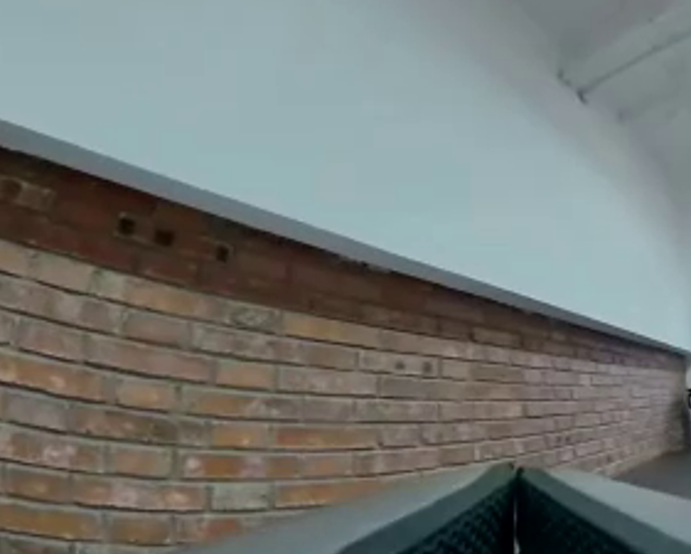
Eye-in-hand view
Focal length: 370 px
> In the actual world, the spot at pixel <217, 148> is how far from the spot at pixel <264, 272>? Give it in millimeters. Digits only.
272
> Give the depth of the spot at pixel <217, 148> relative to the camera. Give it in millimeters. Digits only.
746
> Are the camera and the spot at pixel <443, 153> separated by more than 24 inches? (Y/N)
Y.
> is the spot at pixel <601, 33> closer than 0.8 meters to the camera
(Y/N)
N.
